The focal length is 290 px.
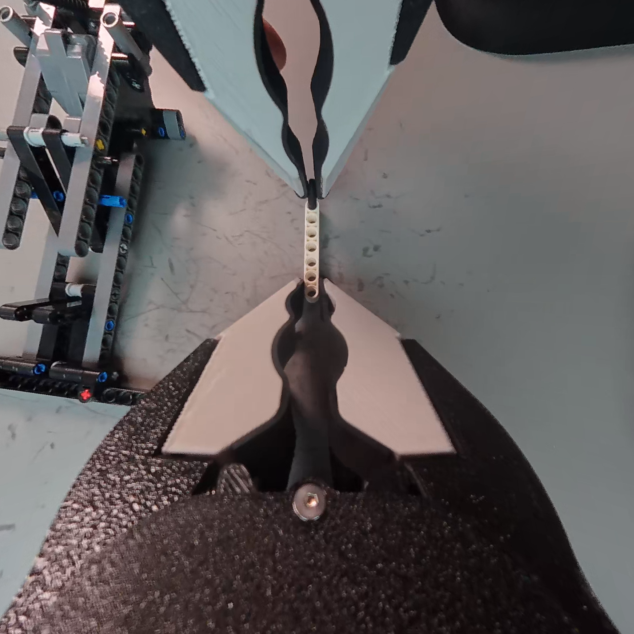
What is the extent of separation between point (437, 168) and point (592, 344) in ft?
0.390

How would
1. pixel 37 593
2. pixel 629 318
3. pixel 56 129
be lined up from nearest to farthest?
pixel 37 593
pixel 56 129
pixel 629 318

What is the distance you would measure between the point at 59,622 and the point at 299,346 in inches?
4.53

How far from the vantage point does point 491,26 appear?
169 mm

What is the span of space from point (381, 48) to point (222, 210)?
0.111 meters

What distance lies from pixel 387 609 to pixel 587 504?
0.143 meters

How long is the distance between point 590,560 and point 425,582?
0.140 meters

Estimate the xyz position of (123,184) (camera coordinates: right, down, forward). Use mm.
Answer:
(-99, -69, 149)

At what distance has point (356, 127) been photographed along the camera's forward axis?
10.7 centimetres

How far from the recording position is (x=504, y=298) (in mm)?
148

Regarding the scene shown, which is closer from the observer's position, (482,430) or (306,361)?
(482,430)

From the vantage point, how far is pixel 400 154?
168mm

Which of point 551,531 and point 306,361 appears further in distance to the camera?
point 306,361

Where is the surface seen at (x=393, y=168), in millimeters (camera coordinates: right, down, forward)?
(43, -85, 166)

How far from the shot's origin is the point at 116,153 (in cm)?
15.2

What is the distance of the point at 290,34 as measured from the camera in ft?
0.624

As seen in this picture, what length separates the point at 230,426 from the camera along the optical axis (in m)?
0.069

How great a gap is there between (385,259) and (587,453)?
0.126m

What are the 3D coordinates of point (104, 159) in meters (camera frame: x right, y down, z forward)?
(-0.093, -0.069, 0.127)

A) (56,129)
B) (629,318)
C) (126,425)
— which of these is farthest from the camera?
(629,318)

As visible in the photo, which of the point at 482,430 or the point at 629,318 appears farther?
the point at 629,318

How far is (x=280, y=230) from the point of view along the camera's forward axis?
0.533 ft

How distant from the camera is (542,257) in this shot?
15.1cm
